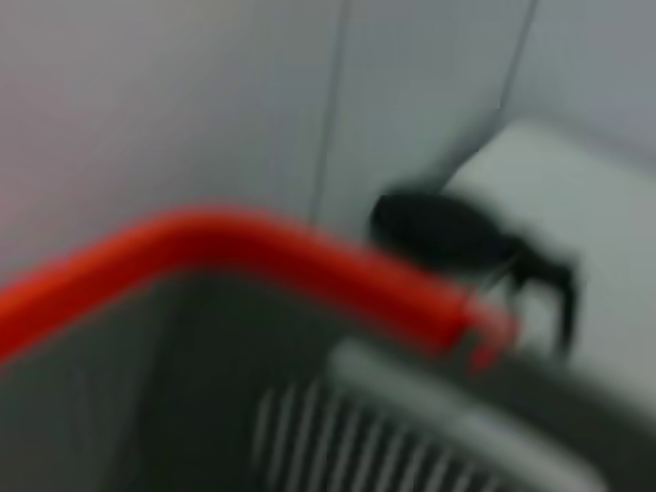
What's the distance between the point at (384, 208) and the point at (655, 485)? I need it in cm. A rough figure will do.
~23 centimetres
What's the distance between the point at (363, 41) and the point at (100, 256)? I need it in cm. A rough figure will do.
~24 centimetres
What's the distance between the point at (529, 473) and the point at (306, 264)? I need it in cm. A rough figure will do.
~12 centimetres
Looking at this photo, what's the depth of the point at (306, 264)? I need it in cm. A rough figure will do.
The depth is 32 centimetres.
